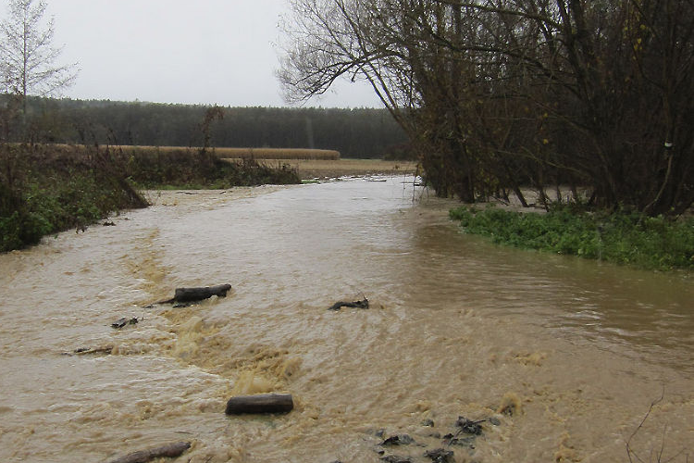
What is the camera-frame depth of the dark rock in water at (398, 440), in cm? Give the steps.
Opposite edges: (379, 443), (413, 440)
Actual span across the line of sight ≈ 17.1 cm
Apparent span = √((413 - 379)² + (443 - 440)²) = 34 px
Focal length ≈ 630 px
Distance = focal length · actual span / apparent span = 630 · 17.1 / 34 = 316.9 cm
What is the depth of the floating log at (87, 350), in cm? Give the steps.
Opposite edges: (61, 352), (113, 349)
Actual span across the line of sight ≈ 39.6 cm
Apparent span = √((113 - 61)² + (352 - 349)²) = 52 px
Distance = focal length · actual span / apparent span = 630 · 39.6 / 52 = 479.8 cm
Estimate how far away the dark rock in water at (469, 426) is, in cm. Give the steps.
Opposite edges: (455, 423), (483, 428)
Actual span across the line of sight ≈ 15.1 cm
Apparent span = √((483 - 455)² + (428 - 423)²) = 28 px
Distance = focal length · actual span / apparent span = 630 · 15.1 / 28 = 339.8 cm
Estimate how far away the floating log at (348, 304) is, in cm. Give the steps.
Opposite edges: (329, 307), (369, 305)
Actual span across the line of sight ≈ 37.3 cm
Apparent span = √((369 - 329)² + (307 - 305)²) = 40 px
Distance = focal length · actual span / apparent span = 630 · 37.3 / 40 = 587.5 cm
